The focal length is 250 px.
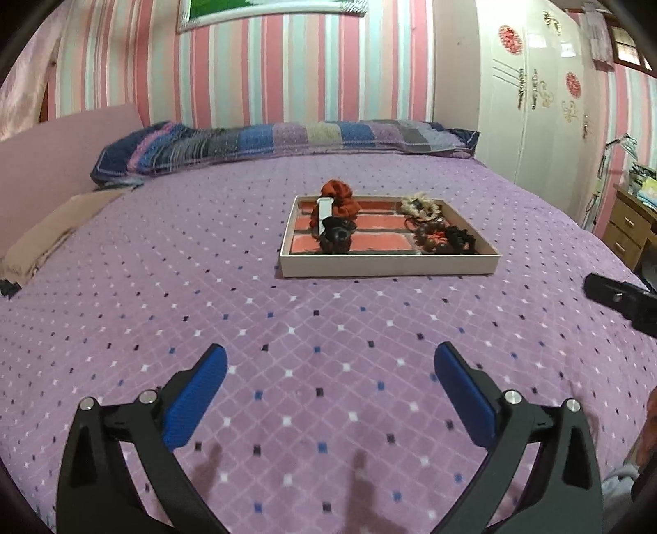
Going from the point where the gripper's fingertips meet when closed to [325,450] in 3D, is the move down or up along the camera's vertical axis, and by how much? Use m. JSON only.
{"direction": "down", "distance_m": 0.102}

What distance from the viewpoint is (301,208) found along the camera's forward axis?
1.715 ft

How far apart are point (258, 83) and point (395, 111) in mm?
997

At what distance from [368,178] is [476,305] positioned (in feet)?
1.827

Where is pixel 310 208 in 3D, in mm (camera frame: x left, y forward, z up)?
(40, 521, 128)

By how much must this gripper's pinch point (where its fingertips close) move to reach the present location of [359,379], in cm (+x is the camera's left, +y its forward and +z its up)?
(-2.7, 7.9, -6.3)

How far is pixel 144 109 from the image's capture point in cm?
124.7

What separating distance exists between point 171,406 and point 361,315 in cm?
23.1

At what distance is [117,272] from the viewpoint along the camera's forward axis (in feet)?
1.116

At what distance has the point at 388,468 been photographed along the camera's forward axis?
143mm

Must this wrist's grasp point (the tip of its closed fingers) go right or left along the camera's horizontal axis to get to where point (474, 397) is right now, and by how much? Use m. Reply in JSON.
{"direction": "right", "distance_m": 0.051}

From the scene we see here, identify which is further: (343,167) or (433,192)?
(343,167)

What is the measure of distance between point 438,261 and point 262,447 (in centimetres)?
30.1

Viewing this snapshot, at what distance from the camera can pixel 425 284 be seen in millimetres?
321

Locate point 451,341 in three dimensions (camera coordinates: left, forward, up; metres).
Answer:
(-0.130, 0.239, -0.076)

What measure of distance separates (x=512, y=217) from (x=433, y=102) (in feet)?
4.975

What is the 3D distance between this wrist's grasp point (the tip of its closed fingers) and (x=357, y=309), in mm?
156

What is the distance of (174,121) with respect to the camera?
138.2 cm

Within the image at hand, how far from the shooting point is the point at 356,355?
232mm

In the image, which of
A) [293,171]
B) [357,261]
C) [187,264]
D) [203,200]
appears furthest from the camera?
[293,171]

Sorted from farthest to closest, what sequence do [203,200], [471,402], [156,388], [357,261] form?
[203,200] → [357,261] → [156,388] → [471,402]

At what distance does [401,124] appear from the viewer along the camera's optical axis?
1285mm

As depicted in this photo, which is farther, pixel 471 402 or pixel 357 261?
pixel 357 261

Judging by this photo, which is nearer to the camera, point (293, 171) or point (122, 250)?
point (122, 250)

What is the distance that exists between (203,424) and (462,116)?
1.778 meters

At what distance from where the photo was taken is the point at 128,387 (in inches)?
6.90

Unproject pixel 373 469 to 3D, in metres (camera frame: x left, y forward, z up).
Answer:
(-0.033, 0.143, -0.149)
